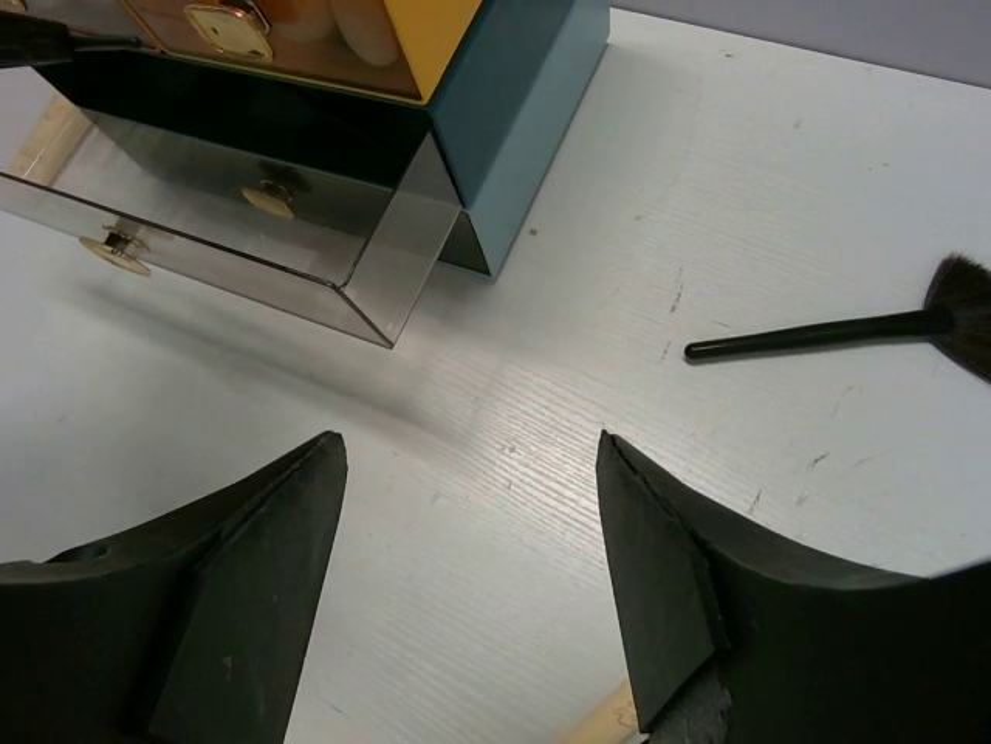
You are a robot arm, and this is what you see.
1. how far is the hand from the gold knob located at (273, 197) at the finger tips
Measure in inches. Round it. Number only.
13
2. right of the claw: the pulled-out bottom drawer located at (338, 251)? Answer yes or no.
No
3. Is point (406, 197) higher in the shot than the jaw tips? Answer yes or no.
Yes
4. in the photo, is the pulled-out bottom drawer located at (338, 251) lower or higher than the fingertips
Higher
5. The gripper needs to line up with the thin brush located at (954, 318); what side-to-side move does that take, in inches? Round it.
11 to the right
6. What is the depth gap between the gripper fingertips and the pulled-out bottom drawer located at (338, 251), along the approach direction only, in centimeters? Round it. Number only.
28
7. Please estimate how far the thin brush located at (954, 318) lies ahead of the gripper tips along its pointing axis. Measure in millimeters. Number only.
170
